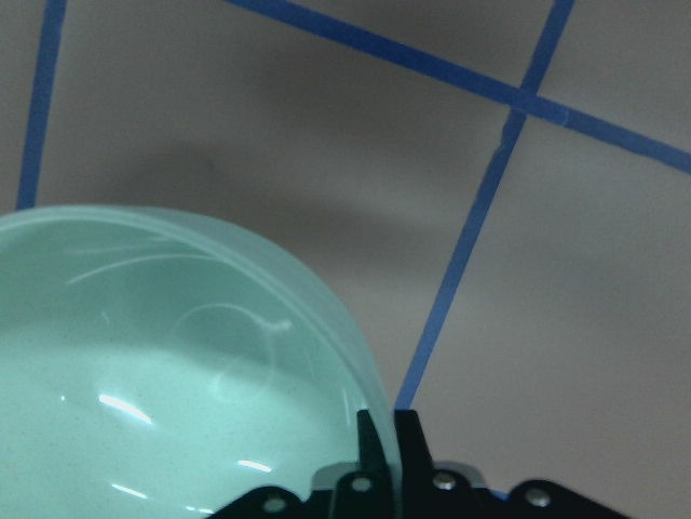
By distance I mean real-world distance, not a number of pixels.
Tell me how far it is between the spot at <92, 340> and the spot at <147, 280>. approx 2.6 cm
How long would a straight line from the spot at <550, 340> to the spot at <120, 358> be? Around 23.7 cm, point to point.
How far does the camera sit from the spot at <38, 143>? Looks like 26.1 cm.
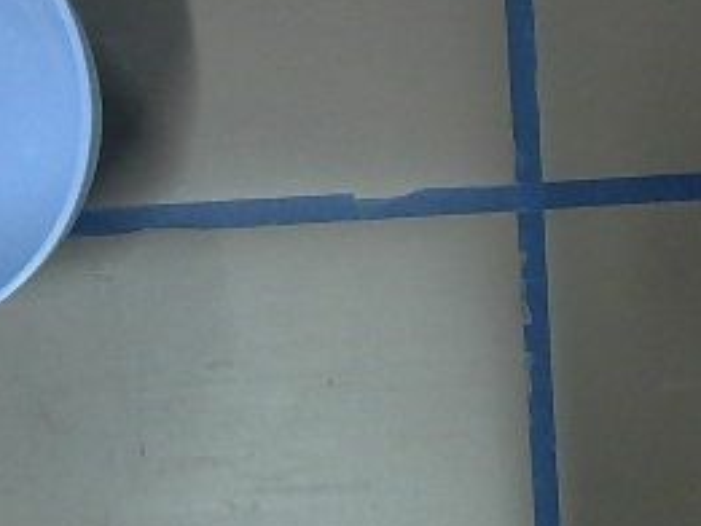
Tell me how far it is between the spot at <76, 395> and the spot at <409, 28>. approx 18.4 cm
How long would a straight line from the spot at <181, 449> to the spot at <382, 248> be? Around 10.9 cm, point to point.
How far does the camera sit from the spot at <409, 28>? Looks like 45.9 cm.
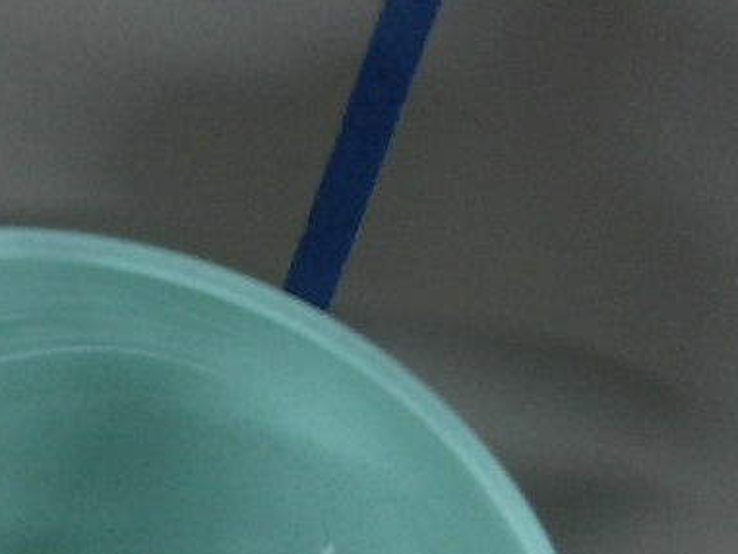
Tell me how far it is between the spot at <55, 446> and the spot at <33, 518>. approx 1.5 cm
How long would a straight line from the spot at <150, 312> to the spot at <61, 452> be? Around 3.5 cm, point to point.
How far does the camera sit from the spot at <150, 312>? Looks like 16.0 cm.
